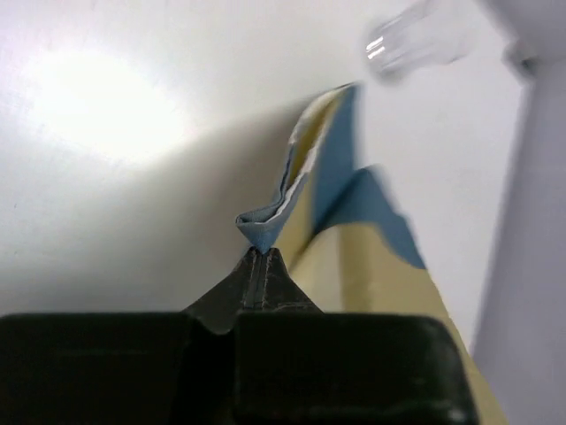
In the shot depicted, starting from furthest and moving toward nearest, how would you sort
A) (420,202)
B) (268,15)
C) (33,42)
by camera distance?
1. (420,202)
2. (268,15)
3. (33,42)

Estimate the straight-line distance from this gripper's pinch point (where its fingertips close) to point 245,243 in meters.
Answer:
0.242

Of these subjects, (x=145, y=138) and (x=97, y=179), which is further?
(x=145, y=138)

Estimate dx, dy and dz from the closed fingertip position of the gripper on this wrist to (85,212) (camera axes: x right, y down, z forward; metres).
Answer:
(-0.159, -0.019, 0.148)

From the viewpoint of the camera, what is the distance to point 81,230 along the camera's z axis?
29.7 centimetres

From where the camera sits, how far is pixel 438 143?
0.594 m

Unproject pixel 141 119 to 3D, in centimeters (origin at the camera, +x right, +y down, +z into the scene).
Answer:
(-12.4, -8.8, 31.8)

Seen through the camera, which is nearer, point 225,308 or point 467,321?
point 225,308

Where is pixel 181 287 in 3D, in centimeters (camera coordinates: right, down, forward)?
(-9.6, 7.2, 35.0)

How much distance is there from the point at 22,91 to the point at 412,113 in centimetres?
50.5

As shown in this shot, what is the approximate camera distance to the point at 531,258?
27.30 inches

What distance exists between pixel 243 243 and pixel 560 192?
2.214 ft

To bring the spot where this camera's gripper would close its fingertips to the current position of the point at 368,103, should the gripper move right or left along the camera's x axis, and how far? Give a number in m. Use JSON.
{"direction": "right", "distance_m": 0.135}

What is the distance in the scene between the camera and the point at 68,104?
0.933 feet

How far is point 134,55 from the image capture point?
0.310 m

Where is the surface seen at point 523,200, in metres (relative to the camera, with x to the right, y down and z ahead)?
(0.525, -0.032, 0.728)

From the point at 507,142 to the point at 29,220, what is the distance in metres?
0.862

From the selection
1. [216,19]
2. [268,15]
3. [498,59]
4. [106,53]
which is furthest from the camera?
[498,59]

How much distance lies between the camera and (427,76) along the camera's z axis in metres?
0.564

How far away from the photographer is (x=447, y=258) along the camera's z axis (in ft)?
2.091

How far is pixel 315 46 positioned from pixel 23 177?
343 millimetres

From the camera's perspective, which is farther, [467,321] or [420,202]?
[467,321]

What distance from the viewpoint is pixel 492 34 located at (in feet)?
2.223

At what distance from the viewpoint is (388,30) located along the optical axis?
501 millimetres

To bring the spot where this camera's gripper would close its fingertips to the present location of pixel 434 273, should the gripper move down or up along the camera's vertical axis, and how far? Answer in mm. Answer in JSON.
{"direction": "down", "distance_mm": 85}

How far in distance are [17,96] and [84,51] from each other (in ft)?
0.211

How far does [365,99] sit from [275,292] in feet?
1.474
